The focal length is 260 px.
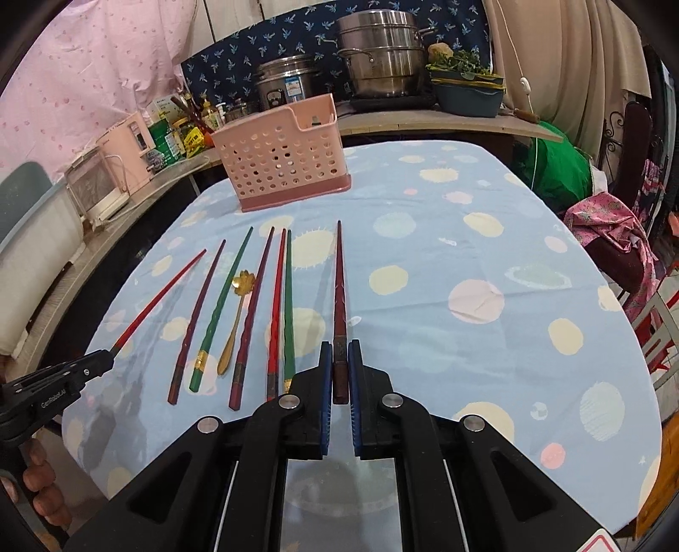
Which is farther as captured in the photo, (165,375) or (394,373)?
(165,375)

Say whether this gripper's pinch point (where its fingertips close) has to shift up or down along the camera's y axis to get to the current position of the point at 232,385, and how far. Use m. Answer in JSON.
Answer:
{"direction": "down", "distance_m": 0.042}

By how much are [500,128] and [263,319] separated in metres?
0.703

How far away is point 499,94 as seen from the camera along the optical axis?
1.653ft

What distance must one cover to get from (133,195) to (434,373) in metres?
0.887

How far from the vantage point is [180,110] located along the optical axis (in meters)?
0.911

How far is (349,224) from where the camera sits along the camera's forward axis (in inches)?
12.09

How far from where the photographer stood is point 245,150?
0.333 m

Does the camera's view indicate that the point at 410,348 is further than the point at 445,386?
Yes

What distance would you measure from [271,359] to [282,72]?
962 mm

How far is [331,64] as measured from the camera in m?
0.863

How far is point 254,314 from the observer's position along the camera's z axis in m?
0.239

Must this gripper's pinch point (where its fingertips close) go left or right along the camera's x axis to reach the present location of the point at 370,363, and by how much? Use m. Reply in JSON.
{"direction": "right", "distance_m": 0.020}

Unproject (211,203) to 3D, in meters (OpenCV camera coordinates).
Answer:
(-0.276, -0.173, 0.490)

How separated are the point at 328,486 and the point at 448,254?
21.9 centimetres

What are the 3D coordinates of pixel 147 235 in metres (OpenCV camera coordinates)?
(-0.563, -0.143, 0.599)

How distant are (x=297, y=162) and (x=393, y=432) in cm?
36.6

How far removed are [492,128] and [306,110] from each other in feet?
1.615

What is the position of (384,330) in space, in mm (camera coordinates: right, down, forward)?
(33, 35, 198)

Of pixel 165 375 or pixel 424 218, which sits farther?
pixel 424 218

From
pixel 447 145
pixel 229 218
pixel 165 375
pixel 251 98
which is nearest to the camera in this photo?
pixel 165 375

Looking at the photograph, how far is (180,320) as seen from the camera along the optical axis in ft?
0.840

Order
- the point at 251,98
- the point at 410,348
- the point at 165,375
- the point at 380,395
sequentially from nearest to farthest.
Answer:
the point at 380,395 < the point at 410,348 < the point at 165,375 < the point at 251,98

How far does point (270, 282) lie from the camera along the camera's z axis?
10.49 inches

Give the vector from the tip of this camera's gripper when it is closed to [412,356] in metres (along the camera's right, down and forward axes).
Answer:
(0.050, 0.014, 0.049)

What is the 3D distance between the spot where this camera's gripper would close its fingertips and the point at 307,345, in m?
0.081

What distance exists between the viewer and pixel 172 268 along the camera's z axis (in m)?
0.341
